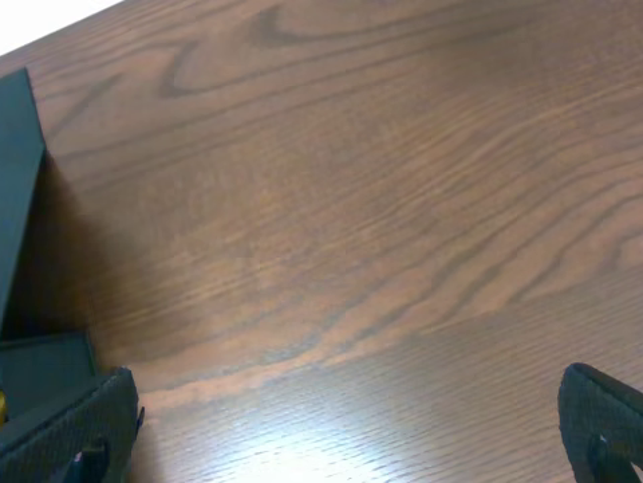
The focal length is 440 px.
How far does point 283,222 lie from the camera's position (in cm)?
34.3

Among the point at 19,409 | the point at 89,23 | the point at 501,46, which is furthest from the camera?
the point at 89,23

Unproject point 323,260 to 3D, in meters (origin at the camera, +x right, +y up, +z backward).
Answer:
(0.002, -0.015, -0.334)

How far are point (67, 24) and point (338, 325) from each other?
0.359m

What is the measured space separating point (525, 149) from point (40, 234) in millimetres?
403

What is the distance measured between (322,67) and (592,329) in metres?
0.281

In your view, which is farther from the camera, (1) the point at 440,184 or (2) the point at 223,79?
(2) the point at 223,79

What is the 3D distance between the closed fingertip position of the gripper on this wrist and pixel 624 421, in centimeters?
5.3

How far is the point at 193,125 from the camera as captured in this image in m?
0.365

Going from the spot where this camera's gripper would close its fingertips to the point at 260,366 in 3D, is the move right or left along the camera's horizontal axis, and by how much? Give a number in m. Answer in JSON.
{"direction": "left", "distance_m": 0.050}

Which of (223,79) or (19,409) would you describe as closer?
(19,409)

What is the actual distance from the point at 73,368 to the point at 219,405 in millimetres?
115

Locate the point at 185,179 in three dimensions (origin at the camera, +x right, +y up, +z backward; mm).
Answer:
(-111, 51, -362)

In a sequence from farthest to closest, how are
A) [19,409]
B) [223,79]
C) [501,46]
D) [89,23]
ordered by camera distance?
[89,23] > [223,79] > [501,46] > [19,409]

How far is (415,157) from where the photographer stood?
1.074 feet

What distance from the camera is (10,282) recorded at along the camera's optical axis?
31.1 centimetres

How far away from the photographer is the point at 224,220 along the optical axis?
0.353m

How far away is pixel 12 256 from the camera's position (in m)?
0.324

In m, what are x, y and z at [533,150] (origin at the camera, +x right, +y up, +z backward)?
(0.156, 0.066, -0.311)

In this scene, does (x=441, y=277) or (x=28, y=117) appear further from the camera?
(x=28, y=117)

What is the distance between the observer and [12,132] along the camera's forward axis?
0.397 m

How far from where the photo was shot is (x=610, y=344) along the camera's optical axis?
29.1cm

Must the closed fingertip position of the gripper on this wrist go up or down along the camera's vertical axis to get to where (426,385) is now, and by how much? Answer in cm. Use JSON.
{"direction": "down", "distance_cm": 7.0}

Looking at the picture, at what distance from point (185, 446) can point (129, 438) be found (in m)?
0.280

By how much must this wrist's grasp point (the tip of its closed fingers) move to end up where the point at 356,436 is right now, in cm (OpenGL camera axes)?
(2.2, -10.9, -22.4)

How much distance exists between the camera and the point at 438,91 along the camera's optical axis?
12.91 inches

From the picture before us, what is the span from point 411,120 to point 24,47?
35.7 cm
